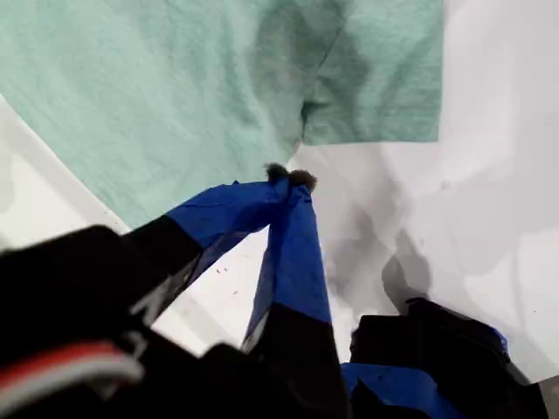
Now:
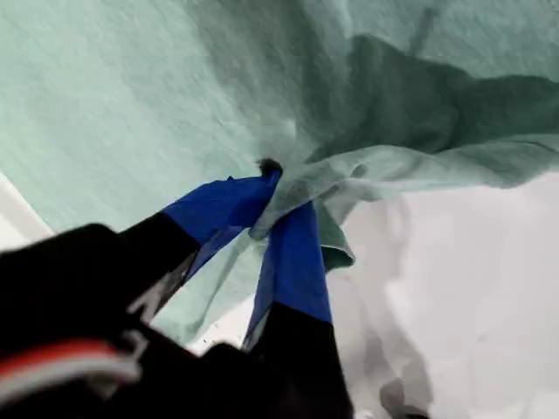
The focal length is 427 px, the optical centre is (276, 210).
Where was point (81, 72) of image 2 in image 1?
[103, 16]
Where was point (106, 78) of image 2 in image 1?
[121, 15]
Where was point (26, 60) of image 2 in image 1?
[62, 18]
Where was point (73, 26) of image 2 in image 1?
out of view
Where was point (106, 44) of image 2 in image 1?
out of view
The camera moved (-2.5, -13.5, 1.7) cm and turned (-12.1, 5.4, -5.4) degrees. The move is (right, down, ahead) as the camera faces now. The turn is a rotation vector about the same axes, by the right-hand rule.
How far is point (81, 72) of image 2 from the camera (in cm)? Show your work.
Same point in image 1: (103, 16)
Lens distortion: small
Corrected for the turn = (103, 16) rotated by (12.1, -5.4, 5.4) degrees = (53, -141)
Parallax in y = -141 − 72 = -213 px
Pixels from centre = -141 − 210 = -351 px
Depth = (focal length × move down − pixels from centre × move ahead) / parallax = (427 × (-13.5) − (-351) × 1.7) / (-213) = (-5764.5 − (-596.7)) / (-213) = -5167.8 / (-213) = 24.3 cm
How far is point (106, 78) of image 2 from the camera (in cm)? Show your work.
Same point in image 1: (121, 15)
Lens distortion: small
Corrected for the turn = (121, 15) rotated by (12.1, -5.4, 5.4) degrees = (75, -139)
Parallax in y = -139 − 78 = -217 px
Pixels from centre = -139 − 210 = -349 px
Depth = (focal length × move down − pixels from centre × move ahead) / parallax = (427 × (-13.5) − (-349) × 1.7) / (-217) = (-5764.5 − (-593.3)) / (-217) = -5171.2 / (-217) = 23.8 cm
